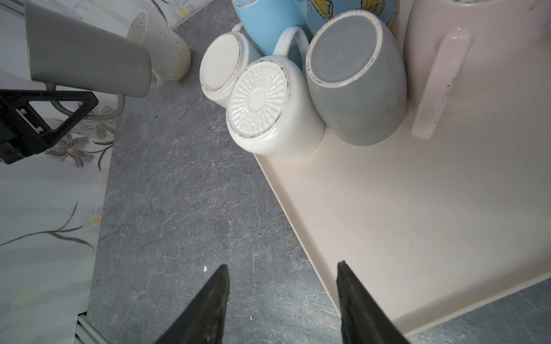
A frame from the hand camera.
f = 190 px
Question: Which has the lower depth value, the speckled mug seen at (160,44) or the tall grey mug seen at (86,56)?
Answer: The tall grey mug.

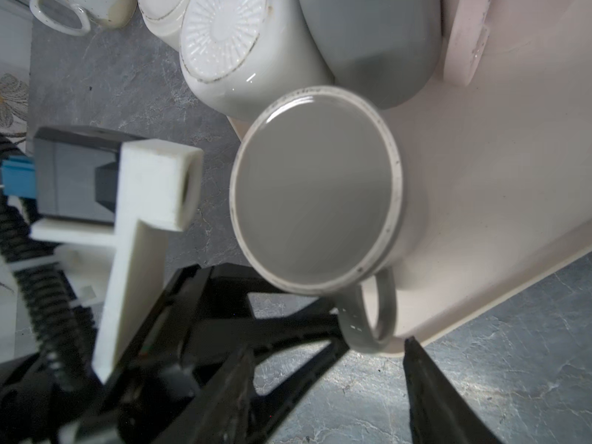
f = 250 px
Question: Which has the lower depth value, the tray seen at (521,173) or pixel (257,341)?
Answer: Pixel (257,341).

